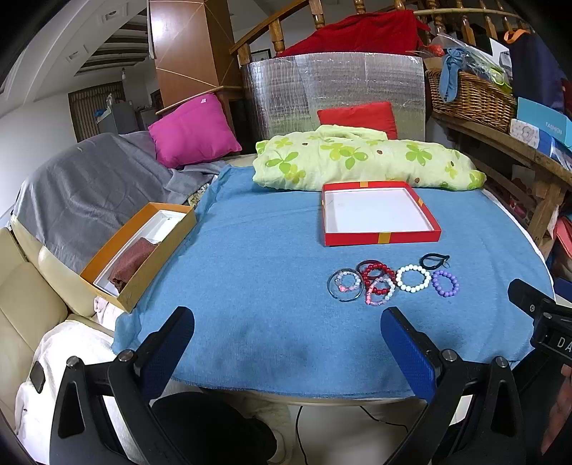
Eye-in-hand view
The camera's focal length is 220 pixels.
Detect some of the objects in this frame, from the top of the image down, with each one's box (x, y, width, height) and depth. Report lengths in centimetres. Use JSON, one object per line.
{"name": "magenta pillow", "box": [149, 93, 93, 75], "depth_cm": 82.3}
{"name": "red pillow", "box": [317, 101, 81, 39], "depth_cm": 93.1}
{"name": "green floral quilt", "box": [253, 125, 233, 66], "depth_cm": 64.2}
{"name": "red and white box", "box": [322, 181, 120, 65], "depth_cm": 52.8}
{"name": "orange cardboard box", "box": [80, 203, 116, 110], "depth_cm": 62.6}
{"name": "brown cloth", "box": [109, 238, 48, 54], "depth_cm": 45.1}
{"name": "black hair tie", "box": [419, 253, 31, 17], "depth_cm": 35.7}
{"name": "beaded bracelet", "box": [356, 260, 40, 35], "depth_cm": 36.5}

